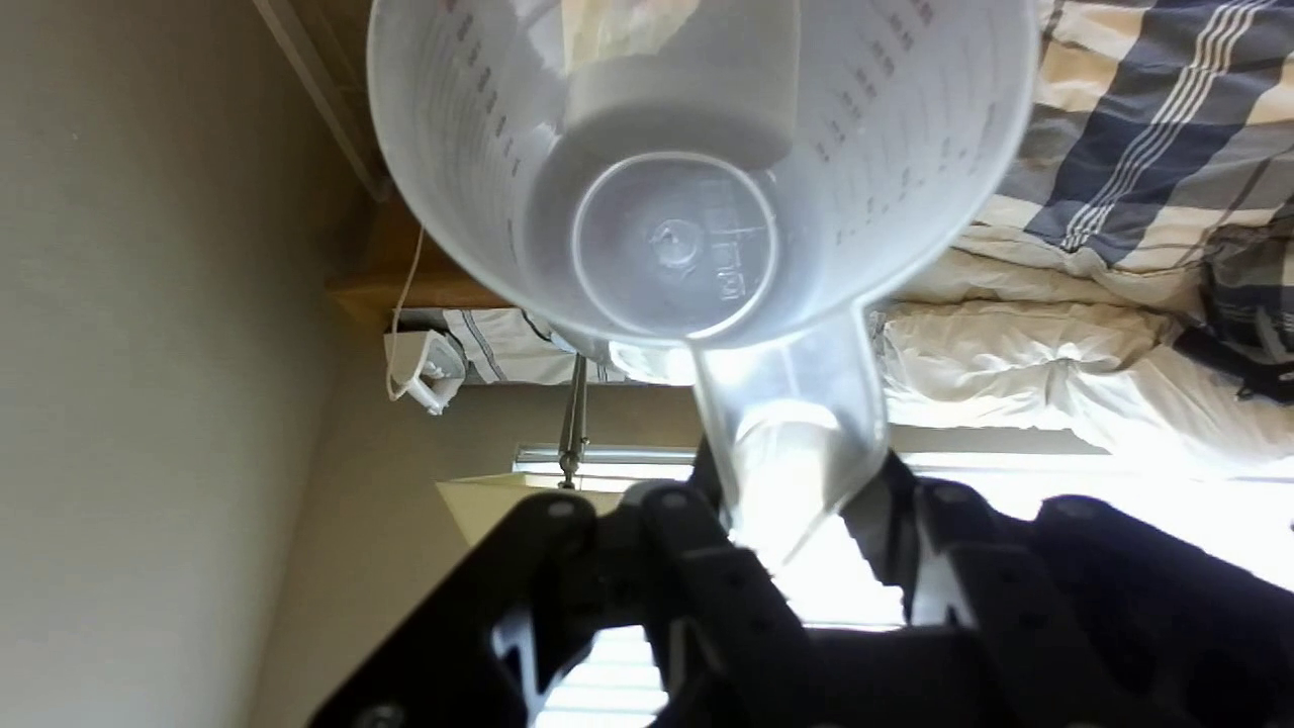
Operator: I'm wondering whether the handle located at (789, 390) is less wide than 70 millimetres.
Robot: yes
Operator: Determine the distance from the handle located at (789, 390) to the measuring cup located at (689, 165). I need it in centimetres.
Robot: about 10.3 centimetres
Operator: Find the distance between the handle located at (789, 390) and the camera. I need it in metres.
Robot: about 0.151 metres
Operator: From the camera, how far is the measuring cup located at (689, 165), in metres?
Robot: about 0.228 metres
